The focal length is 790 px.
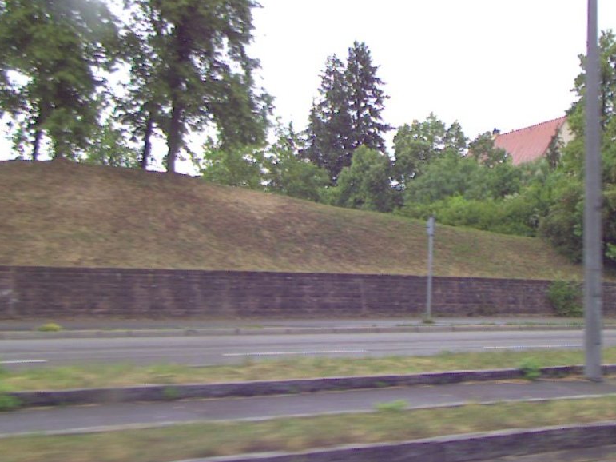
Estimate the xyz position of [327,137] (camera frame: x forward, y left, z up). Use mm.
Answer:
(73720, -1844, 8331)

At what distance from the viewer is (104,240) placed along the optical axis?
22084 millimetres

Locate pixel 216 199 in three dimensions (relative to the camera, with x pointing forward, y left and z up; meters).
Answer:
(27.39, 3.16, 1.01)

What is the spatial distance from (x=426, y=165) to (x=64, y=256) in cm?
2364

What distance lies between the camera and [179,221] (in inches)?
973

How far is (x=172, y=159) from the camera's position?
1170 inches

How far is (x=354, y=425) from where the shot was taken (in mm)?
6084

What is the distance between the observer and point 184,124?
32244 mm

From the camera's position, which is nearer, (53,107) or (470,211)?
(53,107)

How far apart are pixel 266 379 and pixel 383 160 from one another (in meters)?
43.9

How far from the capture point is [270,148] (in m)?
38.3

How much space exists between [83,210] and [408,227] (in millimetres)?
11936

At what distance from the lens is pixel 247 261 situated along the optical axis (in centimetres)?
2332

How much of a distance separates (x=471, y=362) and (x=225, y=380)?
11.9 feet

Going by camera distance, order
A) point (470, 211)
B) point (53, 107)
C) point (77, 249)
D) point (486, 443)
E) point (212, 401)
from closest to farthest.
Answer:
point (486, 443) < point (212, 401) < point (77, 249) < point (53, 107) < point (470, 211)

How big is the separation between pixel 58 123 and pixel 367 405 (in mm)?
18657

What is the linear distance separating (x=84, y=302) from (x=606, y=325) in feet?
48.0

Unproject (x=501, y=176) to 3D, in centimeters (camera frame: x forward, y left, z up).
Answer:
(3945, -974, 262)

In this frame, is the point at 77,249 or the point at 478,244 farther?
the point at 478,244

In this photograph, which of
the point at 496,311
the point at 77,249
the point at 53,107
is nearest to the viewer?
the point at 77,249

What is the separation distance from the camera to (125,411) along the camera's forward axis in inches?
298

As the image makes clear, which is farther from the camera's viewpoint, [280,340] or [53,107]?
[53,107]

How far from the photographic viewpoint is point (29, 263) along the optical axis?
64.3 feet
